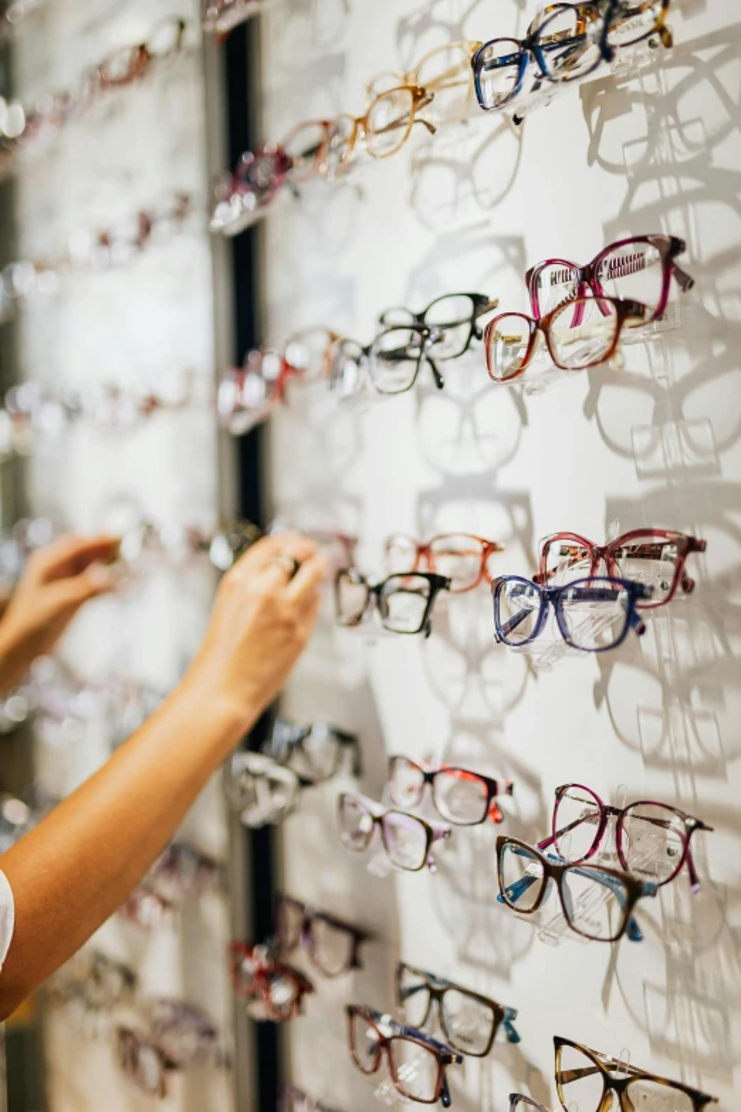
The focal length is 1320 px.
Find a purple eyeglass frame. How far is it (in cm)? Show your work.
Location: (621, 828)
Opposite edges: (552, 814), (690, 848)
Size in the image = √((690 - 552)² + (848 - 814)²) = 142 px
Physical size ≈ 11.4 cm
Distance from the camera = focal length · physical size / size in the image = 1320 · 11.4 / 142 = 106.0 cm
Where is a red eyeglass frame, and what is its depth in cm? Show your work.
Location: (613, 565)
Opposite edges: (541, 551), (703, 551)
Size in the image = 703 - 541 = 162 px
Physical size ≈ 12.8 cm
Distance from the camera = focal length · physical size / size in the image = 1320 · 12.8 / 162 = 104.3 cm
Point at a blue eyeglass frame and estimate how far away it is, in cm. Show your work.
Location: (557, 602)
Opposite edges: (494, 611), (650, 597)
Size in the image = √((650 - 494)² + (611 - 597)²) = 157 px
Physical size ≈ 12.4 cm
Distance from the camera = focal length · physical size / size in the image = 1320 · 12.4 / 157 = 104.3 cm
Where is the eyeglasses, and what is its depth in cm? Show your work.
Location: (633, 834)
Opposite edges: (552, 817), (692, 852)
Size in the image = √((692 - 552)² + (852 - 817)²) = 144 px
Physical size ≈ 11.8 cm
Distance from the camera = focal length · physical size / size in the image = 1320 · 11.8 / 144 = 108.2 cm
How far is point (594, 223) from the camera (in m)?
1.13
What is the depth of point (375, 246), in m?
1.35
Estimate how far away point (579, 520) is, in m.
1.15
